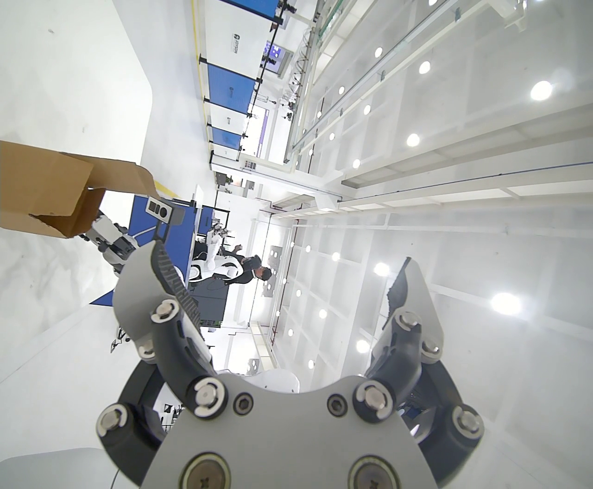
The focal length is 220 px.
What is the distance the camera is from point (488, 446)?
259.1cm

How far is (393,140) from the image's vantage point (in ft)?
13.328

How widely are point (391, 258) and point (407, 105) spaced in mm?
2917

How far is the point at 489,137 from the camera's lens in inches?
107.41

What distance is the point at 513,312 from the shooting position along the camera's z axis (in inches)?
108.16

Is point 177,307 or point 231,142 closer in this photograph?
point 177,307

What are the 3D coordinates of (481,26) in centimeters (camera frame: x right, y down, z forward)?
(263.0, -307.6, 260.1)

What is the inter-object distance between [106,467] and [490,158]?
4345 millimetres

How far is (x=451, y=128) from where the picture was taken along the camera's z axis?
9.958ft

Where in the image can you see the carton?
(59, 194)

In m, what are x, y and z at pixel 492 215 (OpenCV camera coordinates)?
(3.037, -0.536, 3.140)

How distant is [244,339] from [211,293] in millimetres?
2438

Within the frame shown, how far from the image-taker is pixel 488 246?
3175 millimetres

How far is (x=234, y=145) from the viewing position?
6.207m

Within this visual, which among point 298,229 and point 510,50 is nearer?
point 510,50

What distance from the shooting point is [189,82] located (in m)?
3.339

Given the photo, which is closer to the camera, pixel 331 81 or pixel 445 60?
pixel 445 60

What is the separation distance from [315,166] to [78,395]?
7.142 meters
